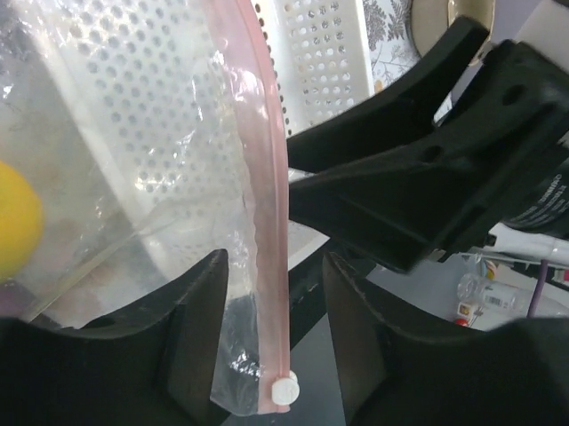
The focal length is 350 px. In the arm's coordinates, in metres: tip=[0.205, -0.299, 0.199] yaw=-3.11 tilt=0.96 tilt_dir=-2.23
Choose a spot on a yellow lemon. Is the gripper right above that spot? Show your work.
Yellow lemon: at (20, 204)
Going straight down, the gripper lands at: (274, 258)
Error right in the image ≈ -0.074 m
Error up in the image ≈ 0.018 m
Image right, in the arm's axes = (cos(yaw), sin(yaw)) = (cos(-3.11), sin(-3.11)) = (-1.000, -0.032)
Image up, in the arm's axes = (-sin(yaw), cos(yaw)) = (0.032, -1.000)
Move = error right × image right + error up × image up = -0.074 × (-1.000, -0.032) + 0.018 × (0.032, -1.000) = (0.075, -0.016) m
Goal = tip + move = (0.205, -0.299) + (0.075, -0.016) = (0.280, -0.315) m
Length of the move = √(0.075² + (-0.016)²) = 0.077 m
Lined up (within 0.02 m)? 0.077 ≥ 0.02, so no
